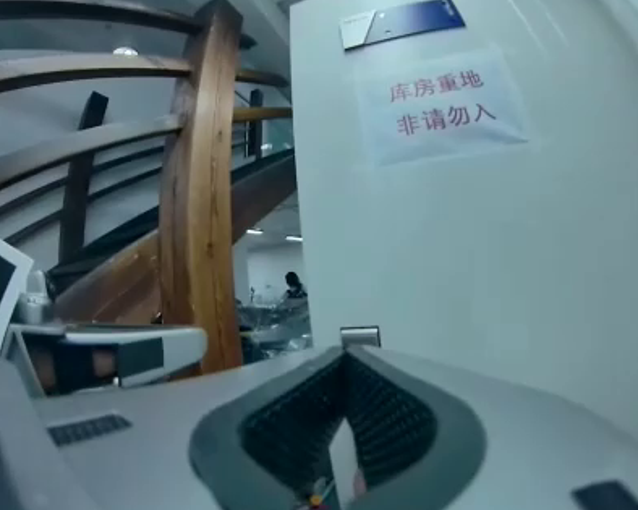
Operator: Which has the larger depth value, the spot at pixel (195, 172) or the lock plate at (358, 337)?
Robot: spot at pixel (195, 172)
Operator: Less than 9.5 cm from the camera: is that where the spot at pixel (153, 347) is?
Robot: No.
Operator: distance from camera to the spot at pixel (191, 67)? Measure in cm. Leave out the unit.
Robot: 60.8
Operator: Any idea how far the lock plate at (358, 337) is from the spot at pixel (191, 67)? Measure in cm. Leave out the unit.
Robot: 89.3
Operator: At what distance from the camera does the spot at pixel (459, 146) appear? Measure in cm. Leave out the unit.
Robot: 35.3
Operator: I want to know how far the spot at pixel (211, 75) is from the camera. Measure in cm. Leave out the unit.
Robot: 62.3
